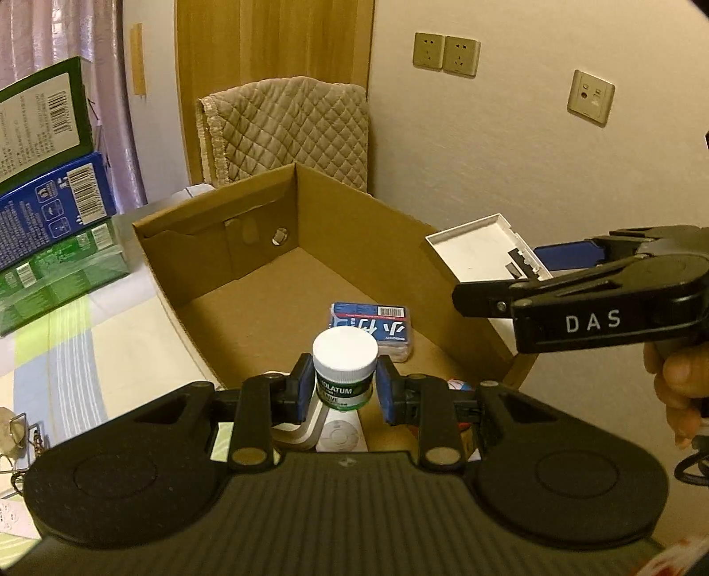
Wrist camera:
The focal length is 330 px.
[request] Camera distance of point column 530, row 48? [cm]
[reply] 44.6 centimetres from the camera.
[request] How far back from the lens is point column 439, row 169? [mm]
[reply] Roughly 748 millimetres from the viewpoint.
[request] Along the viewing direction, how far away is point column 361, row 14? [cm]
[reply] Depth: 62.3 centimetres.
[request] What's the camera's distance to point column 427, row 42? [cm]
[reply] Maybe 59.5 centimetres.
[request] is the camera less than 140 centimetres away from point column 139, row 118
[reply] yep
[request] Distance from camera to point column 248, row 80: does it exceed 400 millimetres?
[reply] yep
